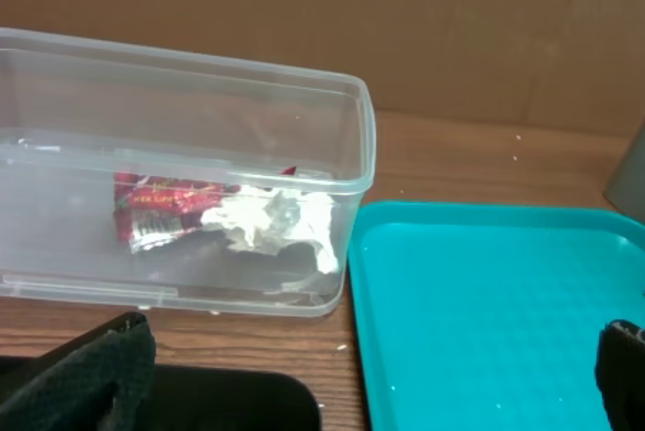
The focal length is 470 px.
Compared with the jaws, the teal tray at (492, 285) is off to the right.
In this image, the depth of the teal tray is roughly 0.362 m.
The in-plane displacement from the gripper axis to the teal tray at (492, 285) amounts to 0.090 m to the right and 0.165 m down.
